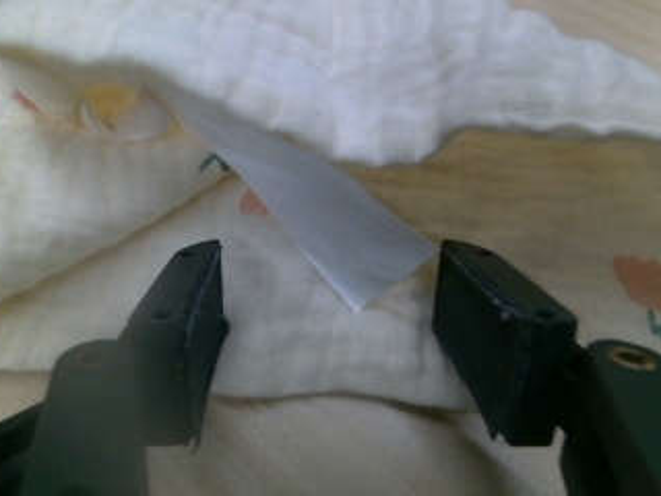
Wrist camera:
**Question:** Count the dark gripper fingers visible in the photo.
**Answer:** Two fingers

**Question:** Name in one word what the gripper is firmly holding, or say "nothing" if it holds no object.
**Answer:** Nothing

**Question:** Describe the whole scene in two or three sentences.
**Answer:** Soft, crinkled white and cream fabric lies in folds, with small printed motifs in reddish and yellow tones on parts of it. A smooth, pale strip resembling a label sticks out from under the upper fold. Dark gripper fingers reach in from the lower left and right.

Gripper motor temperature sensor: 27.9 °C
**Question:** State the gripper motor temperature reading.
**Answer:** The gripper motor temperature reads 27.9 °C.

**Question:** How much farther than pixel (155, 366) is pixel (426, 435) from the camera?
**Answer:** 0.035 m.

